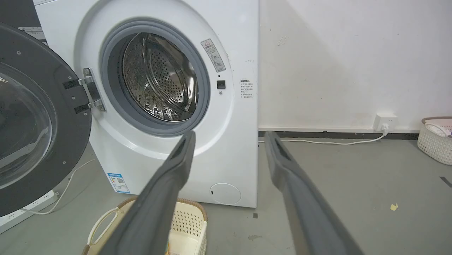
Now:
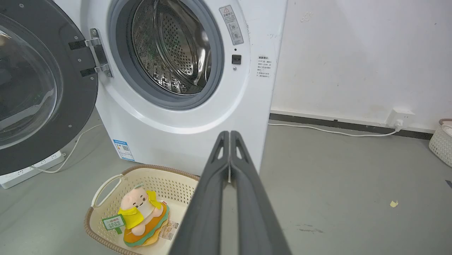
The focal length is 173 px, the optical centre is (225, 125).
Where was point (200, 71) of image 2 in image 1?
[190, 97]
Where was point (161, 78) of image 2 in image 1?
[153, 108]
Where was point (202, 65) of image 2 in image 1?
[191, 92]
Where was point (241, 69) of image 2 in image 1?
[226, 93]
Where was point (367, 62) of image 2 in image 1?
[344, 75]
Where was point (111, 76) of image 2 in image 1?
[104, 110]
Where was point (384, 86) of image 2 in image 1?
[363, 94]
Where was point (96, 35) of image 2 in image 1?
[89, 74]
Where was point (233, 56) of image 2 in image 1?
[217, 81]
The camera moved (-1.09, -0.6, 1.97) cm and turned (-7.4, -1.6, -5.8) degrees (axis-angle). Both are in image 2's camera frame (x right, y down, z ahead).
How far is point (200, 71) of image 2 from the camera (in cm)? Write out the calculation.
Same point in image 1: (190, 97)
Lens distortion: small
With the camera's turn undone = (190, 97) rotated by (7.4, 1.6, 5.8) degrees = (198, 70)
Parallax in x = 198 - 200 = -2 px, too small to triangulate
Depth by eye ~ 84.4 cm
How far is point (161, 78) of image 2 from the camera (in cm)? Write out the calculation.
Same point in image 1: (153, 108)
Lens distortion: small
With the camera's turn undone = (153, 108) rotated by (7.4, 1.6, 5.8) degrees = (160, 78)
Parallax in x = 160 - 161 = -1 px, too small to triangulate
Depth by eye ~ 69.8 cm
